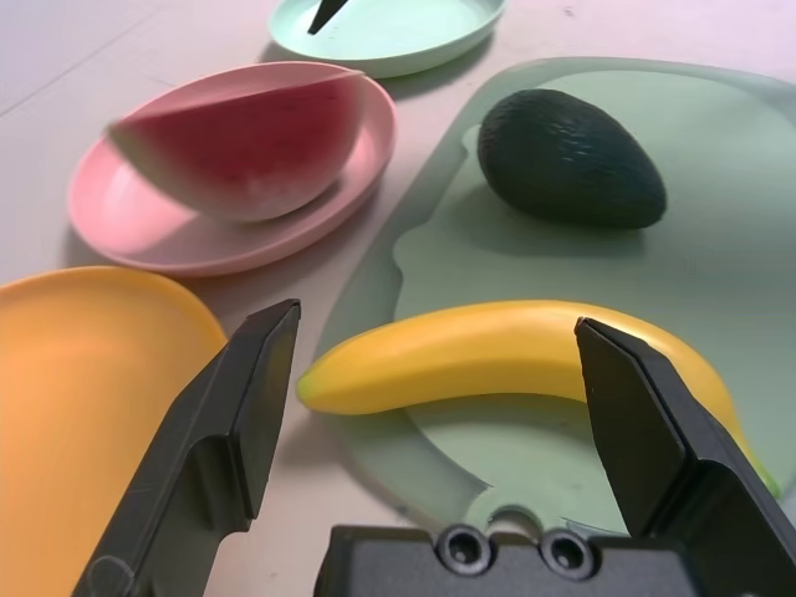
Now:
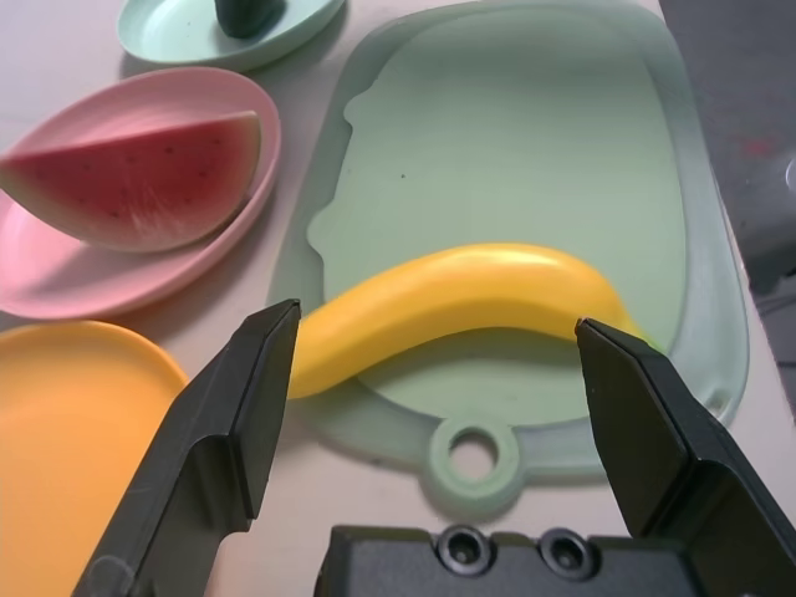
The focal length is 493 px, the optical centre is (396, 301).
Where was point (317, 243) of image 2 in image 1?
[401, 259]
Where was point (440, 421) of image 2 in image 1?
[485, 487]
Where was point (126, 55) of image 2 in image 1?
[271, 44]
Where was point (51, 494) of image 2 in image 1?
[73, 437]
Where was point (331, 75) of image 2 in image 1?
[459, 99]
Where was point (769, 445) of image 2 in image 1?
out of view
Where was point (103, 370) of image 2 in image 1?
[159, 329]
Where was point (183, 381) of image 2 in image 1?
hidden
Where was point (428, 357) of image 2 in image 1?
[489, 412]
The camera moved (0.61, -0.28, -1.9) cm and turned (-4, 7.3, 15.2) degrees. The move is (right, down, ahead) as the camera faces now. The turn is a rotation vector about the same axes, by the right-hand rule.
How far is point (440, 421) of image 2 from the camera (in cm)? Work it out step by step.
In image 1: (485, 487)
Lens distortion: small
With the camera's turn undone = (485, 487) rotated by (4, -7.3, -15.2) degrees = (460, 425)
Shift in x = 460 − 440 = 20 px
Pixels from centre = 460 − 396 = 64 px
Depth = (focal length × move right − pixels from centre × move ahead) / shift = (493 × 0.61 − 64 × (-1.9)) / 20 = (300.73 − (-121.6)) / 20 = 422.33 / 20 = 21.1 cm
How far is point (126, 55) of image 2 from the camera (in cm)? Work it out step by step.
In image 1: (271, 44)
Lens distortion: small
With the camera's turn undone = (271, 44) rotated by (4, -7.3, -15.2) degrees = (121, 39)
Shift in y = 39 − 55 = -16 px
Pixels from centre = 39 − 301 = -262 px
Depth = (focal length × move down − pixels from centre × move ahead) / shift = (493 × (-0.28) − (-262) × (-1.9)) / (-16) = (-138.04 − 497.8) / (-16) = -635.84 / (-16) = 39.7 cm
